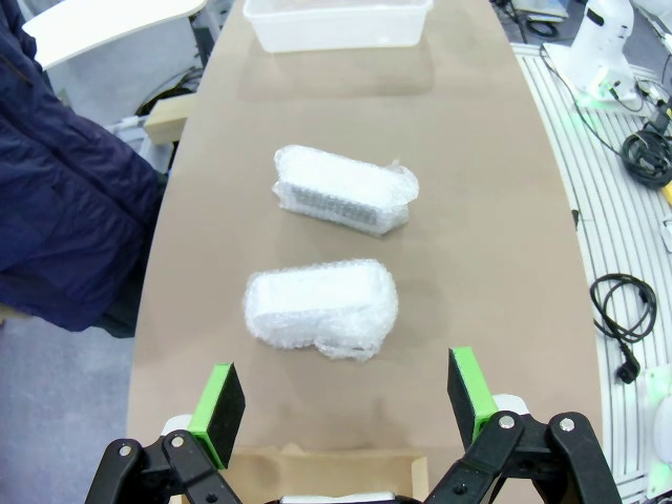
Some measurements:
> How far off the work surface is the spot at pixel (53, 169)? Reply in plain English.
Its height is 12.1 cm.
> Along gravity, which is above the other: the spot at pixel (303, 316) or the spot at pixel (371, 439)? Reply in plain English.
The spot at pixel (303, 316) is higher.
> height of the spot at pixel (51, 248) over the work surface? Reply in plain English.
Its height is 5.2 cm.
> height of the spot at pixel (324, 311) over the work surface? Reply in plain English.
It's 8.3 cm up.
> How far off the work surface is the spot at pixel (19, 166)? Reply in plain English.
Its height is 17.3 cm.
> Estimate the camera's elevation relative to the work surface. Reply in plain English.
It's 43.7 cm up.
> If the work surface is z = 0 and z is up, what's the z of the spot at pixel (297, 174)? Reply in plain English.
Its height is 7.7 cm.
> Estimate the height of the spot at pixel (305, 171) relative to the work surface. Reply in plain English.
Its height is 7.7 cm.
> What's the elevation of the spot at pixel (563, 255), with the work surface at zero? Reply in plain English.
Its height is 0.0 cm.
